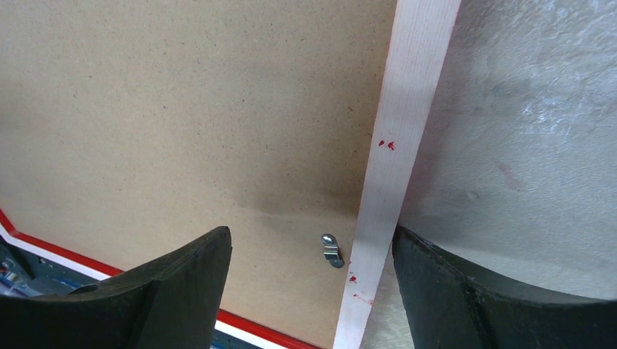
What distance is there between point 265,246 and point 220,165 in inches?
2.30

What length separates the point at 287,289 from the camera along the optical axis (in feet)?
0.693

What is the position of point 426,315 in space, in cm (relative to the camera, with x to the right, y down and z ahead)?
(3.7, 4.5, 10.3)

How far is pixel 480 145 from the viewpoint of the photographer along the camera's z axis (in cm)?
11.4

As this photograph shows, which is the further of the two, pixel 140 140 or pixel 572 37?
pixel 140 140

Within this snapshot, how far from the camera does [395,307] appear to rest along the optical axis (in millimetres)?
182

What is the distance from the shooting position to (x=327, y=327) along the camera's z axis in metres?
0.218

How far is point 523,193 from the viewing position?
118 mm

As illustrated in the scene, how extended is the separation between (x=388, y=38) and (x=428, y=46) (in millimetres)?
14

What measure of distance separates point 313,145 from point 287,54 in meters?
0.039

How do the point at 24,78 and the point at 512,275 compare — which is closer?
the point at 512,275

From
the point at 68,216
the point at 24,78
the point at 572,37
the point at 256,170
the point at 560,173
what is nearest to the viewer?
the point at 572,37

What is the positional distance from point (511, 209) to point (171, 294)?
4.91 inches

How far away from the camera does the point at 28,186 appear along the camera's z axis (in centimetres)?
26.0

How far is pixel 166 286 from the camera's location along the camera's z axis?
83 millimetres

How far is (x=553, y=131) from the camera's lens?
103 millimetres

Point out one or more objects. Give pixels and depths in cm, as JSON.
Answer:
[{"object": "table", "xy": [538, 109], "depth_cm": 10.0}, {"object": "plain brown backing board", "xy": [182, 109], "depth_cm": 15.3}]

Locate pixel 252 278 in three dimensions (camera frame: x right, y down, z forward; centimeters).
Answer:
(-4.3, 6.9, 21.9)
